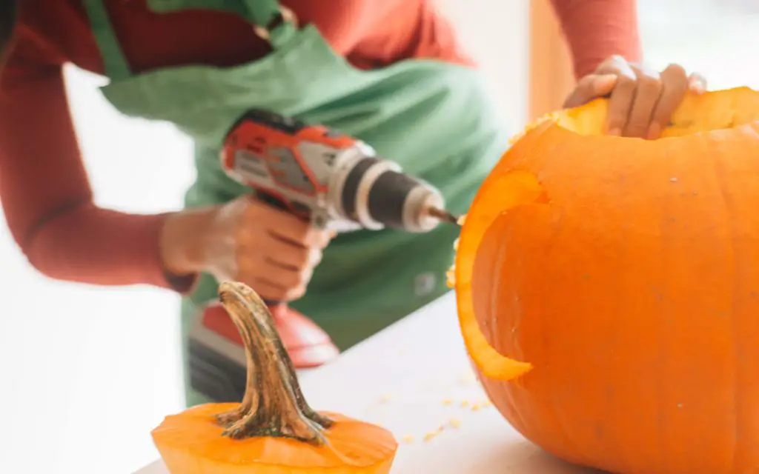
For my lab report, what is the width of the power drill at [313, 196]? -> 8.3 inches.
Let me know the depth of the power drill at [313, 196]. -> 31.6 inches.
